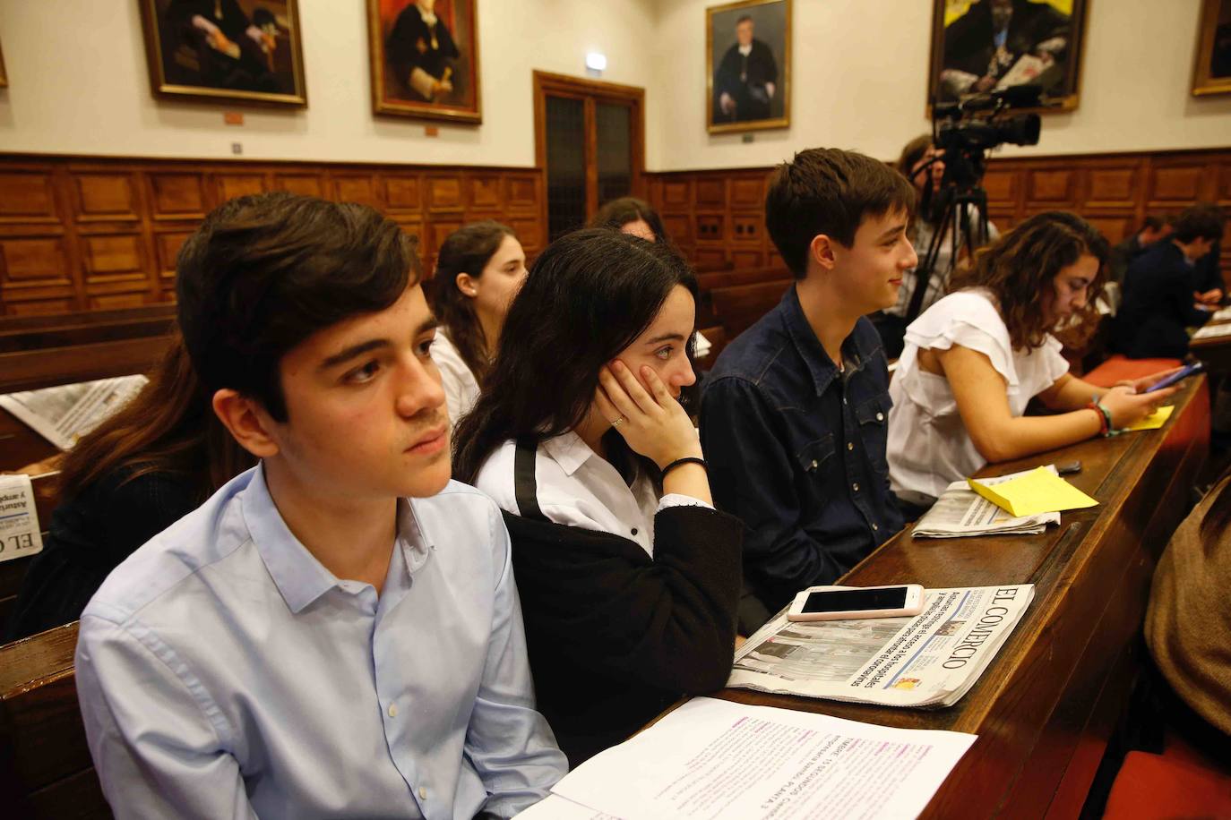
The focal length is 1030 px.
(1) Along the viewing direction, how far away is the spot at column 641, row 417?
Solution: 1.119 m
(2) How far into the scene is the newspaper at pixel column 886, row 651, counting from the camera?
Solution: 1.017 m
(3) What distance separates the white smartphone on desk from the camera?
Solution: 1.109 m
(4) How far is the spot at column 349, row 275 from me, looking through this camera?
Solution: 0.852 m
